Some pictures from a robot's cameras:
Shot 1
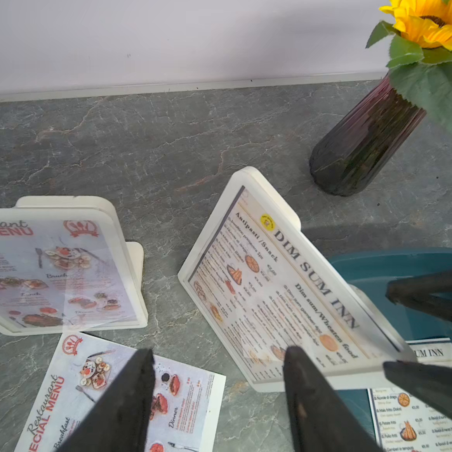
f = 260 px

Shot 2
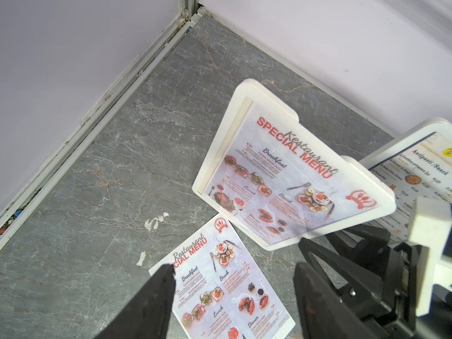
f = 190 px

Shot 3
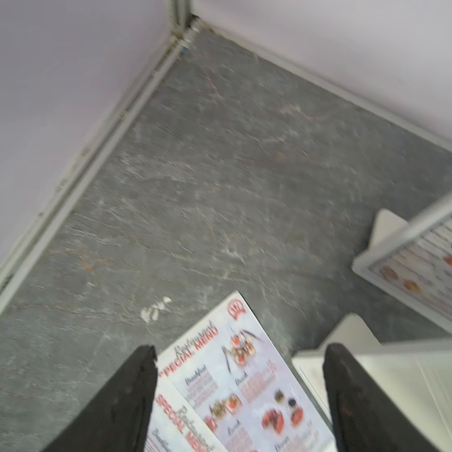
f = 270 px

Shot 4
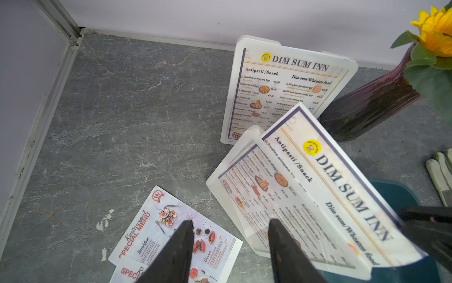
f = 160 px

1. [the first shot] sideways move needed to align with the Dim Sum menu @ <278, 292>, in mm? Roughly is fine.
50 right
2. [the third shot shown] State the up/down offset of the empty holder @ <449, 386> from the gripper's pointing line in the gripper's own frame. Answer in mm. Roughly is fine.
97 down
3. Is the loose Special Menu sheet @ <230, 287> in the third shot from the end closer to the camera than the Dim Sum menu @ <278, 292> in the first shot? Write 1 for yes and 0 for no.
0
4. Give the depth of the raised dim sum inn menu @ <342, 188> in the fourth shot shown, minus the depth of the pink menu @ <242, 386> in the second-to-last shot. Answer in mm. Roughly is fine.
-191
